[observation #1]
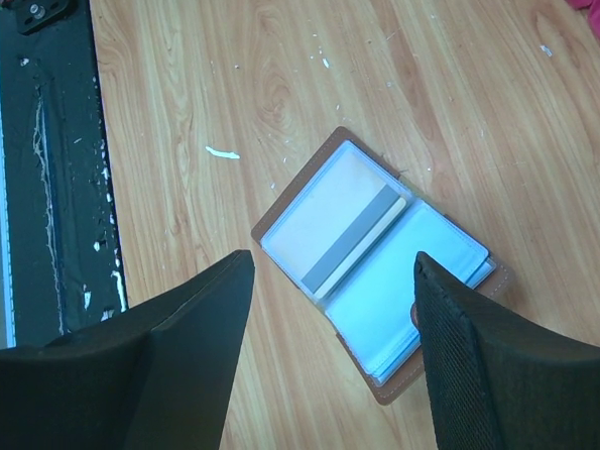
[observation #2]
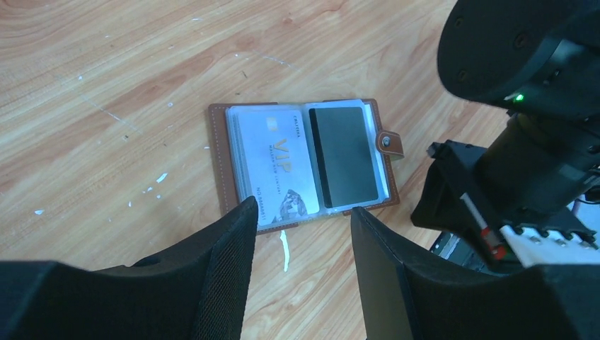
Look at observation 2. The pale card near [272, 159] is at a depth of 9.3in.
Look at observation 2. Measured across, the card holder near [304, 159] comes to 3.8in.
